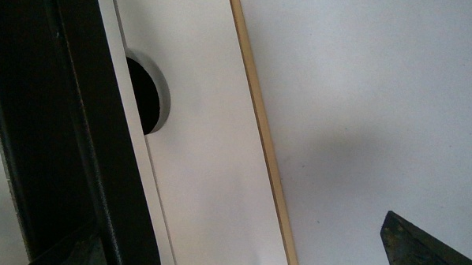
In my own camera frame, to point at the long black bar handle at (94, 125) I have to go up.
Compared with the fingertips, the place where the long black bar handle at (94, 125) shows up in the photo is higher.
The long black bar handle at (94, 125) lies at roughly 78 millimetres from the camera.
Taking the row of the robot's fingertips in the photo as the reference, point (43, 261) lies below it.
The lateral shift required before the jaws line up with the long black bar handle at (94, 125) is 41 millimetres to the left.
